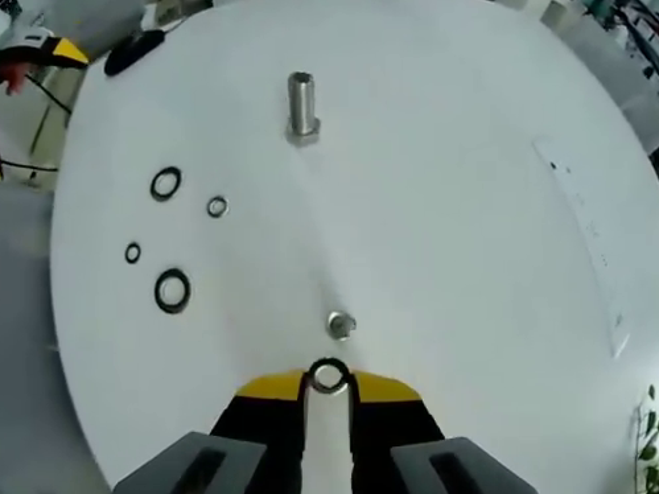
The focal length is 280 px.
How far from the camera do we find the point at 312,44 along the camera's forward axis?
28.2cm

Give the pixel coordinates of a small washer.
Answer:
[328,377]

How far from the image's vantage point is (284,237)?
207 millimetres

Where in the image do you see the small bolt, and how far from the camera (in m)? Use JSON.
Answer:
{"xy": [342, 325], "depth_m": 0.190}

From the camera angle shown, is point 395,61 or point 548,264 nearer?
point 548,264

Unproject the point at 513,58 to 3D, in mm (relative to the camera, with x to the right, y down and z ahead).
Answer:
(321, -326, 324)

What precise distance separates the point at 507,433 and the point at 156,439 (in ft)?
0.970

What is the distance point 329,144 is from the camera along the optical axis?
0.765 ft

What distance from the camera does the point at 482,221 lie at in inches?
8.71

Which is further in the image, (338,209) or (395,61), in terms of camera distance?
(395,61)

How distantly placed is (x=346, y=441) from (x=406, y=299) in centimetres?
11.4

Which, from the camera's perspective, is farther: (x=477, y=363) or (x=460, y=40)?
(x=460, y=40)

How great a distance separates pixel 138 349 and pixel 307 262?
0.154 m

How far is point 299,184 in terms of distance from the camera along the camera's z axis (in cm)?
22.0

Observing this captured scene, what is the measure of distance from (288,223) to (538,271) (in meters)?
0.232

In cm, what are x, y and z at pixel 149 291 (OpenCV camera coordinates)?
(-14.2, 3.5, 18.8)

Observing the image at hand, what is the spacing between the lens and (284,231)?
0.208 m

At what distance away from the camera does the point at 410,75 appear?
0.892 feet

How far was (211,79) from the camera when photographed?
257 mm
